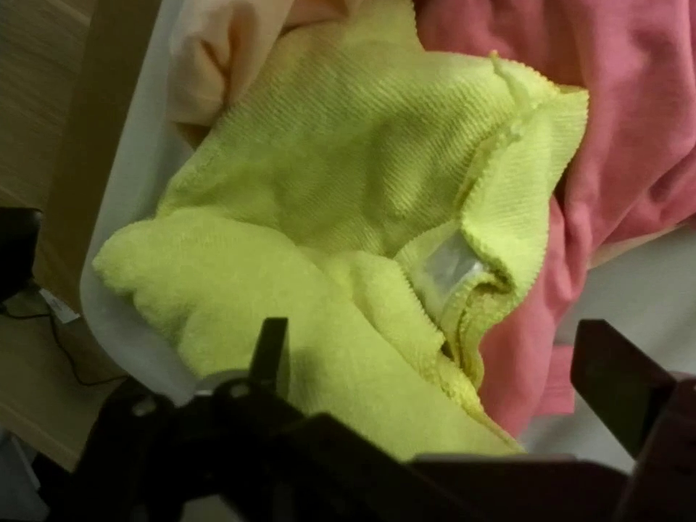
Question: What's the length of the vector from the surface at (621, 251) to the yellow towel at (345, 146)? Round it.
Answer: 14 cm

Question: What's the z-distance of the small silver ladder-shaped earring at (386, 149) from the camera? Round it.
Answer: no small silver ladder-shaped earring visible

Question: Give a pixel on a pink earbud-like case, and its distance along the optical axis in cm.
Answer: not in the image

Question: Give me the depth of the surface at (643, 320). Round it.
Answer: 26 cm

